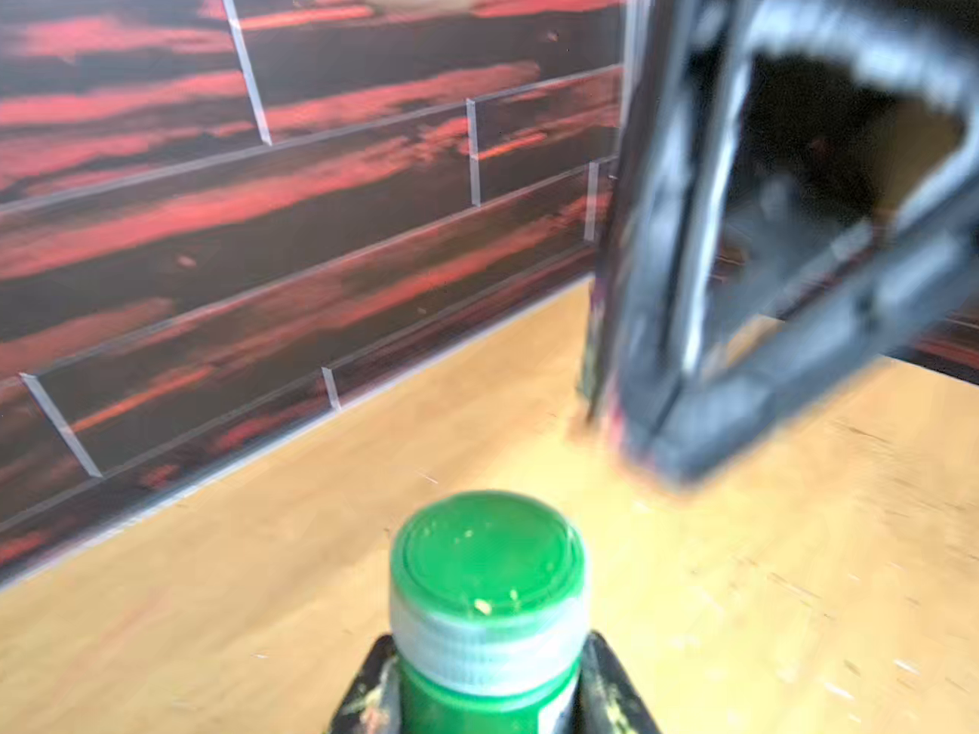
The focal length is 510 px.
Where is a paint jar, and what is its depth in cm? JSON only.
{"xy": [494, 618], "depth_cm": 6.7}
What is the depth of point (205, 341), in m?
0.457
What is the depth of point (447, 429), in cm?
52.3
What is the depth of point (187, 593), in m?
0.393
